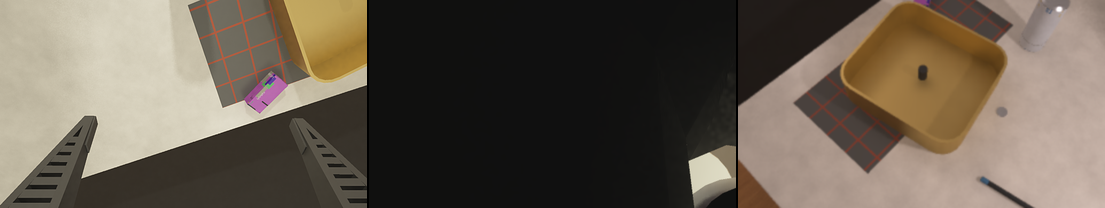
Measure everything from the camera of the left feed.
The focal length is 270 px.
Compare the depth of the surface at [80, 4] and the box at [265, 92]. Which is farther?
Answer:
The box at [265, 92].
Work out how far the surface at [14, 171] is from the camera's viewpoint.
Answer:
Approx. 55.3cm.
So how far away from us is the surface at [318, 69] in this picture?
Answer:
Approx. 47.8cm.
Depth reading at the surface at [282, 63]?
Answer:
Approx. 48.9cm.
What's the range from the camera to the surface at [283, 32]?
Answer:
Approx. 44.6cm.
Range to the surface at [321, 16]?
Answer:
Approx. 45.1cm.
